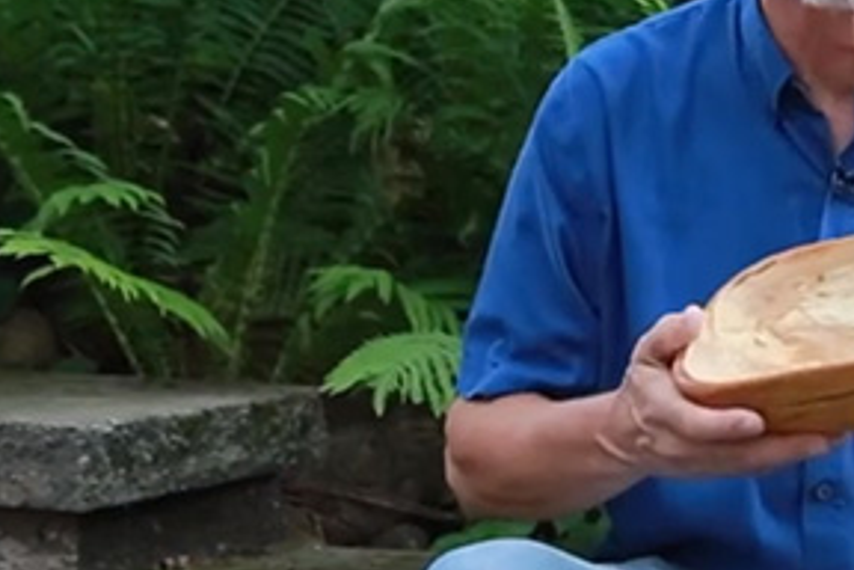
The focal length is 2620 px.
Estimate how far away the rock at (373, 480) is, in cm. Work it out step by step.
Edges: (286, 485), (447, 486)
Real size ≈ 23.3 cm
Size in the image = √((447 - 286)² + (486 - 485)²) = 161 px
Distance from the camera = focal length × real size / size in the image = 2620 × 23.3 / 161 = 379.2 cm
